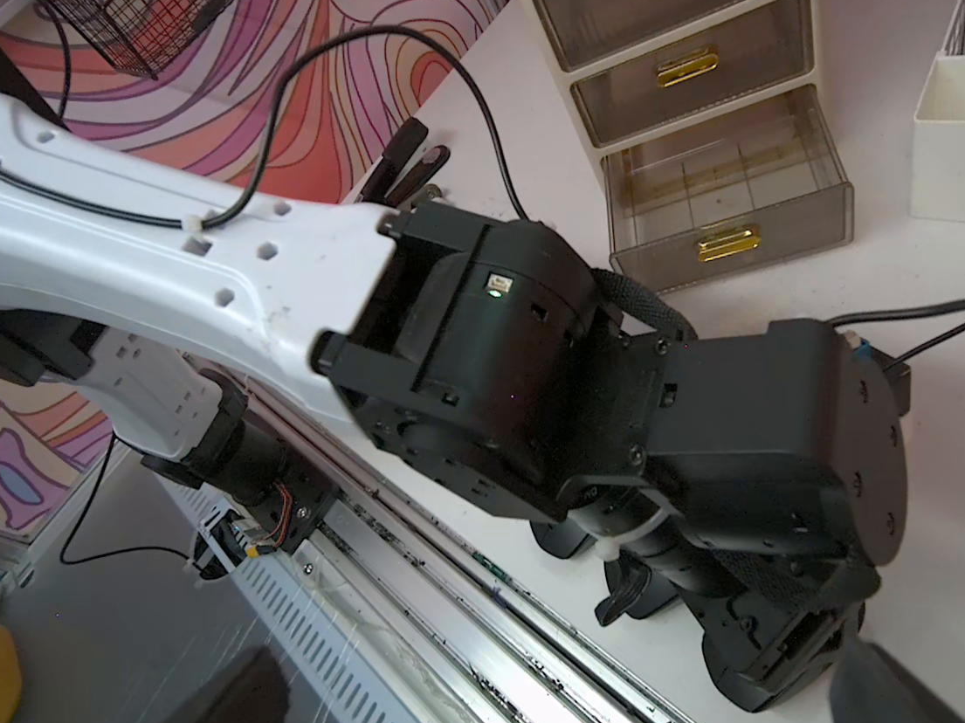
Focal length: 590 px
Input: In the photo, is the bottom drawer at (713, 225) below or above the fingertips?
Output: above
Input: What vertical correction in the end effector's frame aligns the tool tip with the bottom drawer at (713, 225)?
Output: 42 mm down
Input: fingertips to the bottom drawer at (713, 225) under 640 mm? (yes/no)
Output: yes
